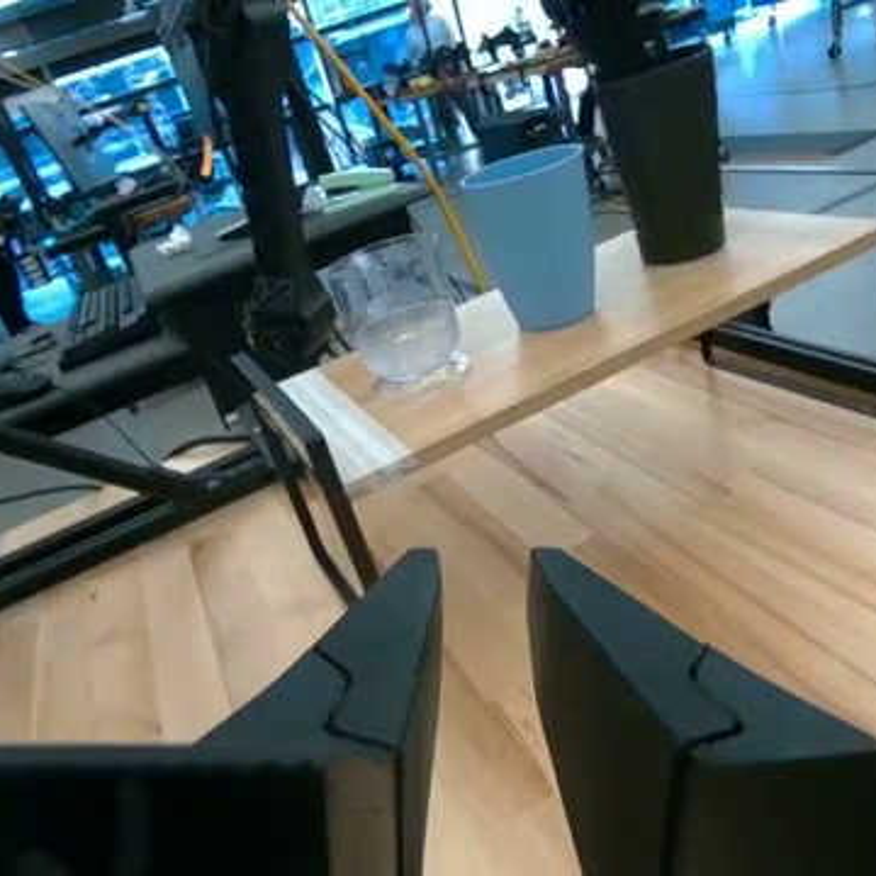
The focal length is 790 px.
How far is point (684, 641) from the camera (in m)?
0.076
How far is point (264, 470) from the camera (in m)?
0.793
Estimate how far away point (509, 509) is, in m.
0.624
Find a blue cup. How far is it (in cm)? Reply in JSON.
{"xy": [526, 195], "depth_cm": 47.5}
